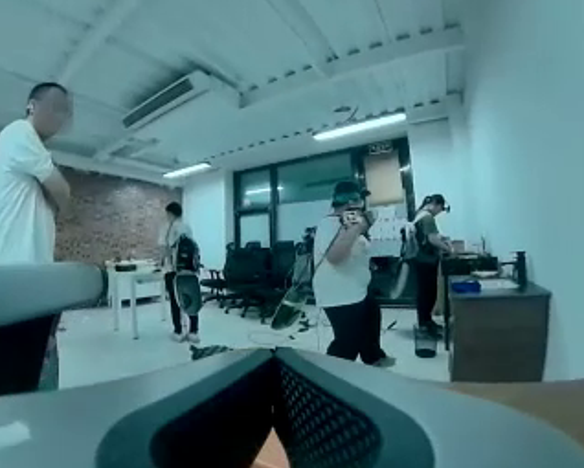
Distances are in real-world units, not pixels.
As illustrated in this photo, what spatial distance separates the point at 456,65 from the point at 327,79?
1481mm

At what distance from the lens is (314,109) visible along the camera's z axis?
3.602 m

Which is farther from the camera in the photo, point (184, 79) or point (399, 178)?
point (399, 178)

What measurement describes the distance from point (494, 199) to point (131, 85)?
391.7 cm

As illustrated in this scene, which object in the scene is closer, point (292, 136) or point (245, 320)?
point (245, 320)

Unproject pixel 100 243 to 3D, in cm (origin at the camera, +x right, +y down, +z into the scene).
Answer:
(-360.6, 20.4, 458.6)

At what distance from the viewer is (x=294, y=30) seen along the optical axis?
2.065 m

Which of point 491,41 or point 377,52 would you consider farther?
point 377,52

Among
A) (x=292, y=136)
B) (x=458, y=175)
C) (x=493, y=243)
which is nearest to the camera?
(x=493, y=243)

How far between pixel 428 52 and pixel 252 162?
11.270 feet

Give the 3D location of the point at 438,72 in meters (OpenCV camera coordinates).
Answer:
(1.687, -1.824, 2.697)

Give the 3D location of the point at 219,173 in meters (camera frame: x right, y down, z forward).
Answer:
(-1.406, -1.176, 5.197)

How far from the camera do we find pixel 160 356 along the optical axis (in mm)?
2515

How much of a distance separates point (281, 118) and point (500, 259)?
127.15 inches

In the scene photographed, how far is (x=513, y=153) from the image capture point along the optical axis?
4.778ft

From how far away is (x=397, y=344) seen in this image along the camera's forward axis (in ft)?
8.217

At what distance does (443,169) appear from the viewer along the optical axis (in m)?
3.432

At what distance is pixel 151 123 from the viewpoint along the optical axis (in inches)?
121.78

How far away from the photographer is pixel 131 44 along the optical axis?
205.5 cm

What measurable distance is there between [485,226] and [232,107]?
117.80 inches

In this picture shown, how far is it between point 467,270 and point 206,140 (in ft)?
13.574

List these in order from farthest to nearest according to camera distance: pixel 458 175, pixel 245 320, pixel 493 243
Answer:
pixel 245 320, pixel 458 175, pixel 493 243

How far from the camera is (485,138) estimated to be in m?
2.100
